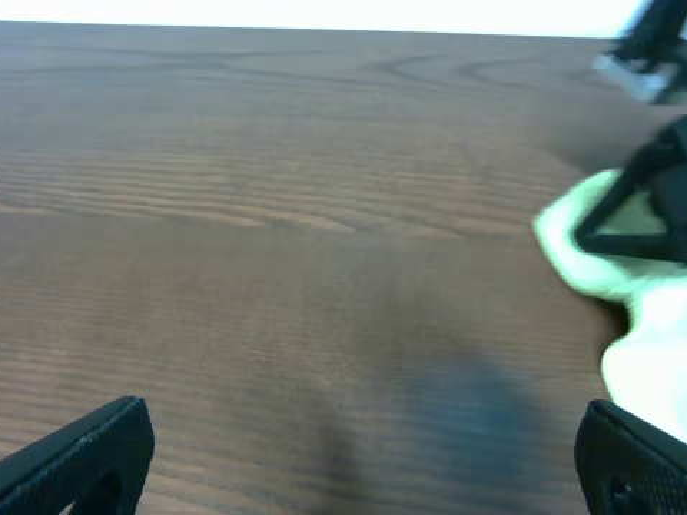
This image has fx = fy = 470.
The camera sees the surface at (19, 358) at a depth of twenty-six centimetres.
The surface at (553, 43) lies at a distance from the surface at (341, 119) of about twenty-nine centimetres.
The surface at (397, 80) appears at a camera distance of forty-seven centimetres.
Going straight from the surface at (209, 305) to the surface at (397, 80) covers thirty-one centimetres.
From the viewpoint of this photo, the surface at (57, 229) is thirty-three centimetres away.
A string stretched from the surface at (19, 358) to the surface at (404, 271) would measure twenty-two centimetres.
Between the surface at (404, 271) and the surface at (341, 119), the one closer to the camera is the surface at (404, 271).
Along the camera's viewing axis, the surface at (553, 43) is fifty-two centimetres out.
